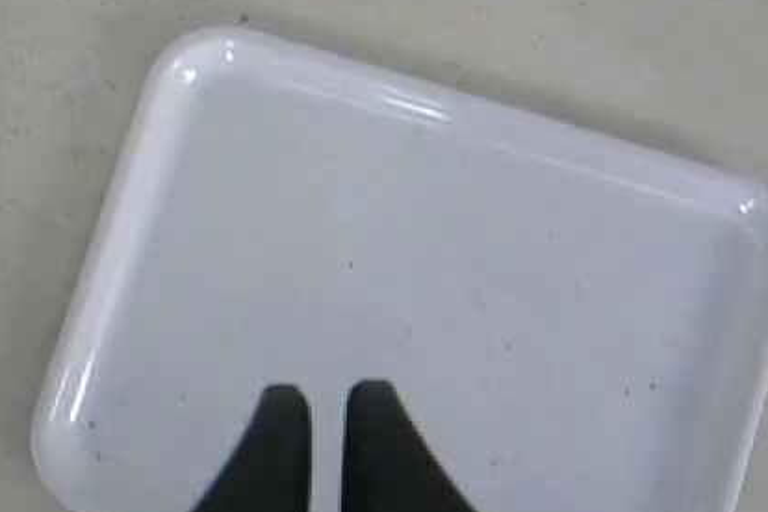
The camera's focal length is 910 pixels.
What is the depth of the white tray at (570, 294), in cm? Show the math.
True size ≈ 26.4 cm
Edges: (91, 251), (750, 443)
Size in pixels = √((750 − 91)² + (443 − 251)²) = 686 px
Depth = focal length × true size / size in pixels = 910 × 26.4 / 686 = 35.0 cm
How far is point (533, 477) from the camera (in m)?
0.355
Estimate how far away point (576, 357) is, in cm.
35.8
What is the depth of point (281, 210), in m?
0.360
